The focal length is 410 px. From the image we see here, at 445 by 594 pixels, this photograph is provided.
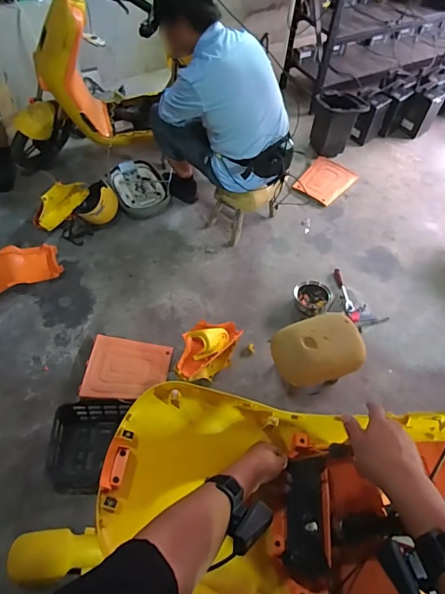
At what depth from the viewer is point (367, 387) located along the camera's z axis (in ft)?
5.81

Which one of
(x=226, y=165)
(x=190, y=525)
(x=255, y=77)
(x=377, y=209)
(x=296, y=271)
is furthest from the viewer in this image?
(x=377, y=209)

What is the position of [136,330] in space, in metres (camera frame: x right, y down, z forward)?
(-0.377, 0.144, 1.781)

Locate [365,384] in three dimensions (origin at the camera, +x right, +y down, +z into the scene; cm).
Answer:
(62.2, 38.1, 178.0)

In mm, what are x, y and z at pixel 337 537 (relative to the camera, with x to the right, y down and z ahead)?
(205, 428, 731)

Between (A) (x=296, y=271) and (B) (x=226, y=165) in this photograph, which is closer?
(B) (x=226, y=165)

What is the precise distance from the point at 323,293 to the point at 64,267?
121.8 centimetres

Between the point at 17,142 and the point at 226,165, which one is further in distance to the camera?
the point at 17,142

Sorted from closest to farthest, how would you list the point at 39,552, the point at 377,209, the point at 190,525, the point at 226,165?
the point at 190,525 < the point at 39,552 < the point at 226,165 < the point at 377,209

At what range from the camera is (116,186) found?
2098 mm

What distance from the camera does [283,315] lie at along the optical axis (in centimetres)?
185.3

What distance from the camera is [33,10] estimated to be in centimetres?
215.7

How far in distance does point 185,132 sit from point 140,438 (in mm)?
1516

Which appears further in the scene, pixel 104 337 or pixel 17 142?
pixel 17 142

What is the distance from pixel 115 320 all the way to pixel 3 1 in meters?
1.78

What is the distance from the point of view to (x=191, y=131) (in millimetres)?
1833

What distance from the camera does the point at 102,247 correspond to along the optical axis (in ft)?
6.59

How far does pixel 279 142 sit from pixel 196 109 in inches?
14.57

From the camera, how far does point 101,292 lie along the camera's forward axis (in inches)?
73.15

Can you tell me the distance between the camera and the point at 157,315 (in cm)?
182.0

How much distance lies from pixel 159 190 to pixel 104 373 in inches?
39.35

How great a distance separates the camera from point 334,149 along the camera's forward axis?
2.41 m

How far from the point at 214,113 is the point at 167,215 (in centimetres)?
70.0
